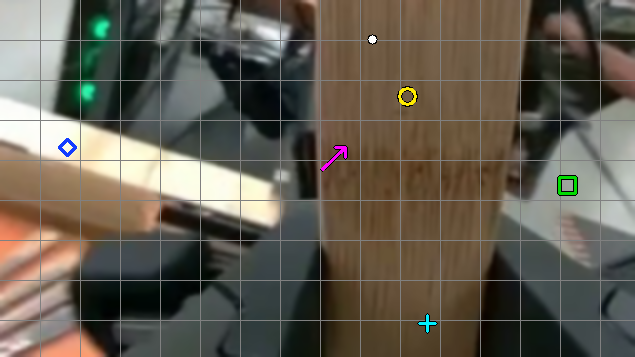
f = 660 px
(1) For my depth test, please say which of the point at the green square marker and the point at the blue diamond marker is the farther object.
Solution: the point at the green square marker
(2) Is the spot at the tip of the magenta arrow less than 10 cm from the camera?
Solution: yes
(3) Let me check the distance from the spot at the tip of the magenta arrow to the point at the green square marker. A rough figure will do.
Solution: about 328 cm
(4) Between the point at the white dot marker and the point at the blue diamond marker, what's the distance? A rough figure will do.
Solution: about 70 cm
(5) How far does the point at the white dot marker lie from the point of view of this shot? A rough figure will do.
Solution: about 7 cm
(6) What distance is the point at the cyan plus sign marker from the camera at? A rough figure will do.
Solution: about 9 cm
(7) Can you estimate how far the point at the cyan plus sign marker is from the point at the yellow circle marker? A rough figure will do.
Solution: about 3 cm
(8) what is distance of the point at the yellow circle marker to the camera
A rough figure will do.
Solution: about 7 cm
